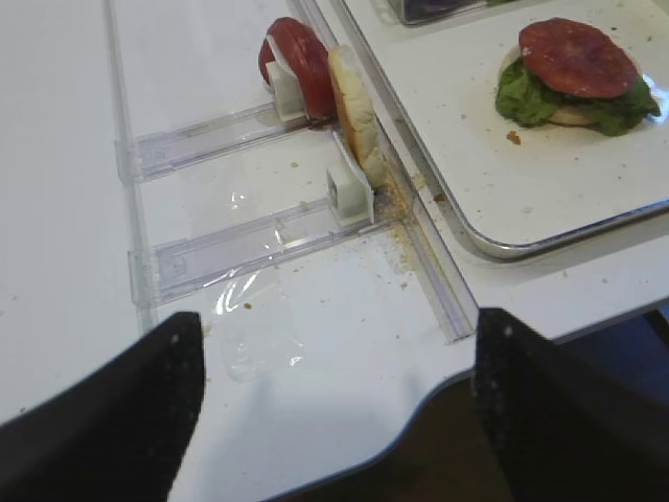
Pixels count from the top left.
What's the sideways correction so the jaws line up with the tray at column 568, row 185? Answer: Right by 150 millimeters
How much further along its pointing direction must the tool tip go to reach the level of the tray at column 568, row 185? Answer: 213 millimeters
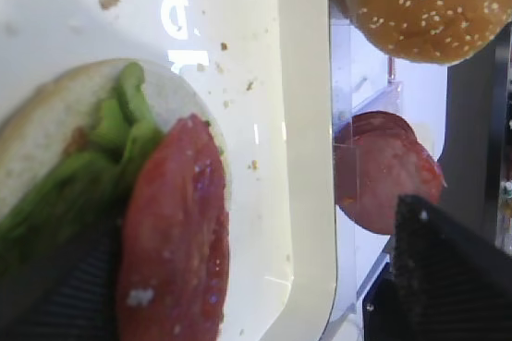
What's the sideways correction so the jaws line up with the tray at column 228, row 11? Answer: Left by 17 millimeters
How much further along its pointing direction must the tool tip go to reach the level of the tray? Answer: 95 millimeters
